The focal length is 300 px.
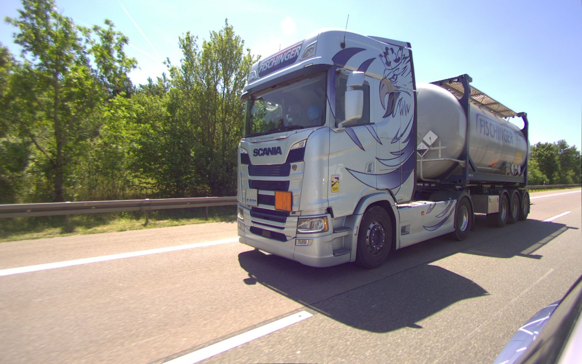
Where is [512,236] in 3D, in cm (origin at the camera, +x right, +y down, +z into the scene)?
(575, 141, 768)

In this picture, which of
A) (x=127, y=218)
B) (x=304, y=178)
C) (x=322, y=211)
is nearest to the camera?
(x=322, y=211)

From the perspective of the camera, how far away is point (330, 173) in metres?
4.53

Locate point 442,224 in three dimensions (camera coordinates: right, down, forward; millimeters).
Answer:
(3345, 947, 6494)

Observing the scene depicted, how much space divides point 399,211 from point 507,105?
26.7ft

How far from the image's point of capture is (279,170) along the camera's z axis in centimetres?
555

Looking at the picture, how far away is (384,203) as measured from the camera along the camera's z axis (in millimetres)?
5844

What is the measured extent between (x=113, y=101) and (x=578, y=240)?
15022 mm

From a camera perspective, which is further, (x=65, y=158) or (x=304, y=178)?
(x=65, y=158)

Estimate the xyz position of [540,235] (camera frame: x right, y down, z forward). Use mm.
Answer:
(6592, 1422, 7832)

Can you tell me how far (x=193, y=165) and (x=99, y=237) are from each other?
6.46m

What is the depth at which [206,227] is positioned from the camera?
27.5 feet

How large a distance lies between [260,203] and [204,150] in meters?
8.23

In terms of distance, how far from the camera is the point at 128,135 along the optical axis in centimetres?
1336

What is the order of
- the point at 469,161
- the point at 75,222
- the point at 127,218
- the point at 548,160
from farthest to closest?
the point at 548,160 > the point at 127,218 > the point at 75,222 > the point at 469,161

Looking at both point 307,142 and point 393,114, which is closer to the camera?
point 307,142

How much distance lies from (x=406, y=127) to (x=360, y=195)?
1753 millimetres

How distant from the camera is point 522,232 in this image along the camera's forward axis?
26.9 feet

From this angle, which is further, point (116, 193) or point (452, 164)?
point (116, 193)

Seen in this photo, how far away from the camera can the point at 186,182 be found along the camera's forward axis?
12970 millimetres

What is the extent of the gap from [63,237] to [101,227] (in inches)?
40.9

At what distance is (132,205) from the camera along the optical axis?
8795mm

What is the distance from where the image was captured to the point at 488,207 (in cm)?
861
